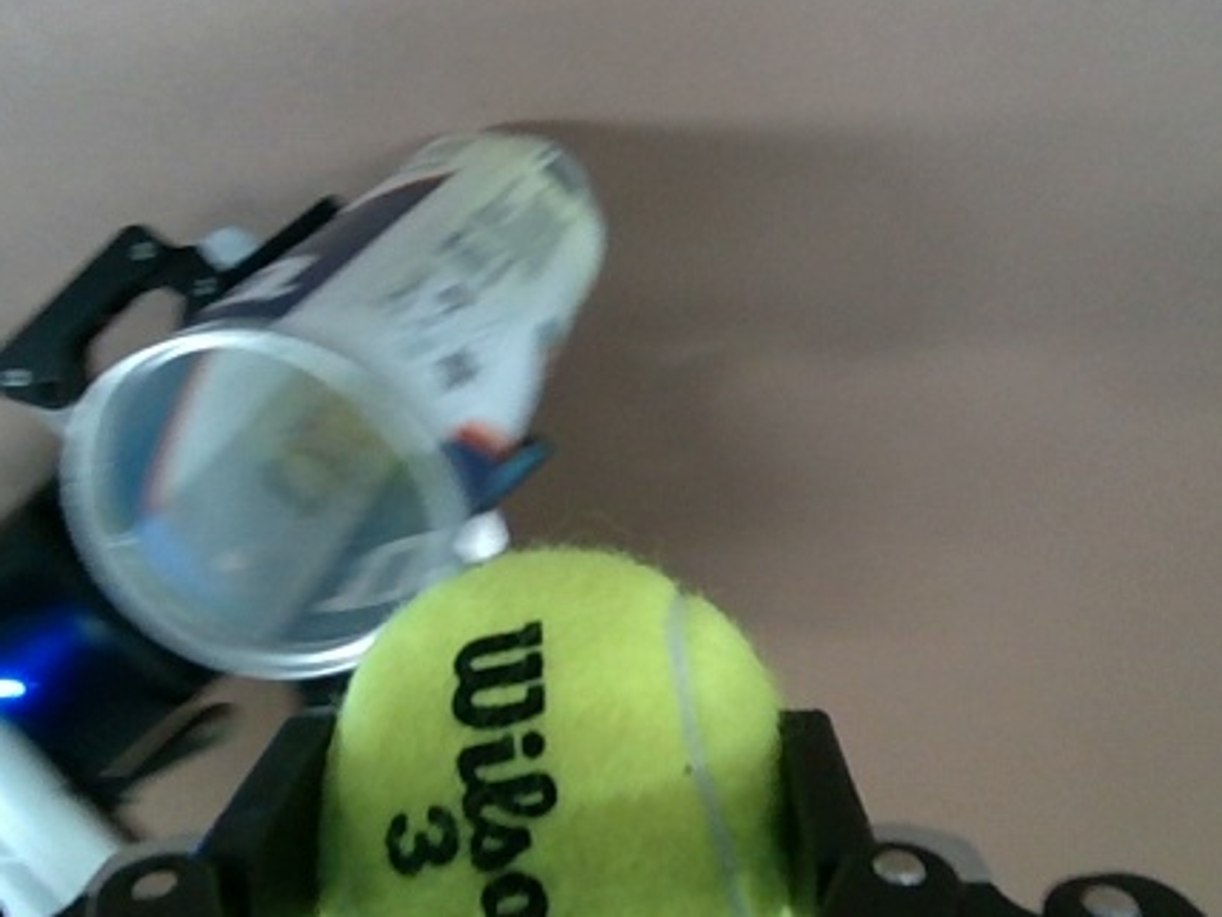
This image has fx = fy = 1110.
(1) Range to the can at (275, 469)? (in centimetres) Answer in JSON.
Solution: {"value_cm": 24}
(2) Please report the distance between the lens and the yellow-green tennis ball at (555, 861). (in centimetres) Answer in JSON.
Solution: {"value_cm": 13}
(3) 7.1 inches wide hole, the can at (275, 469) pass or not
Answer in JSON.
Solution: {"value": true}
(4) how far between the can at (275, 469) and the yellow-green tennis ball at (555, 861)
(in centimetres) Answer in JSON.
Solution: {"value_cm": 13}
